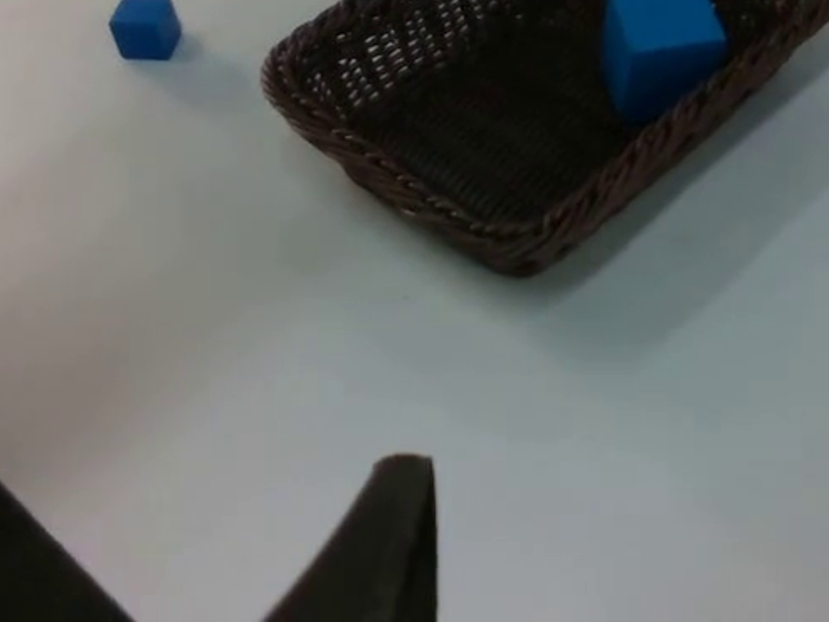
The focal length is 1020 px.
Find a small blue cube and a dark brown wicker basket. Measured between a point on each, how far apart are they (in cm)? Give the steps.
Small blue cube: at (665, 37), depth: about 51.3 cm
Dark brown wicker basket: at (448, 83), depth: about 58.2 cm
Offset across the image: about 11.1 cm
Depth offset = 58.2 - 51.3 = 6.9 cm
Total distance = sqrt(offset across the image^2 + depth offset^2) = sqrt(11.1^2 + 6.9^2) = 13.1 cm
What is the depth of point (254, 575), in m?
0.41
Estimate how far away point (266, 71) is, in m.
0.52
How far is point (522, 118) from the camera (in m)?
0.56
